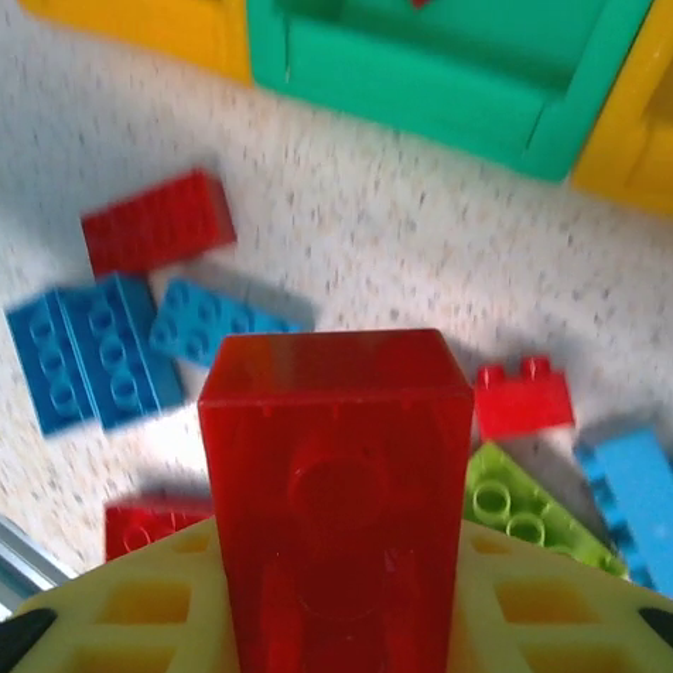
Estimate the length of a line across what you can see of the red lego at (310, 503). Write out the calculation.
True size ≈ 2.8 cm
Opposite edges: (215, 503), (461, 503)
Apparent size = 461 − 215 = 246 px
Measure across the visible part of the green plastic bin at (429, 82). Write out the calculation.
True size ≈ 11.5 cm
Opposite edges: (272, 89), (608, 89)
Apparent size = 608 − 272 = 336 px
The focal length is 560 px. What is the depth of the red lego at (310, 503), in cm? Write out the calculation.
Distance from the camera = focal length × true size ÷ apparent size = 560 × 2.8 ÷ 246 = 6.4 cm
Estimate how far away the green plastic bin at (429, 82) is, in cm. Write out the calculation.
Distance from the camera = focal length × true size ÷ apparent size = 560 × 11.5 ÷ 336 = 19.2 cm
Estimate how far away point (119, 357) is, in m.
0.246
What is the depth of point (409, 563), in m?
0.067
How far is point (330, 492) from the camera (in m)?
0.063
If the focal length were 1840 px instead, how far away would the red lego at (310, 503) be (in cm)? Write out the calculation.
Distance from the camera = focal length × true size ÷ apparent size = 1840 × 2.8 ÷ 246 = 20.9 cm
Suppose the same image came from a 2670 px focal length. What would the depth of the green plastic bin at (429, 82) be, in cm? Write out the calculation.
Distance from the camera = focal length × true size ÷ apparent size = 2670 × 11.5 ÷ 336 = 91.4 cm
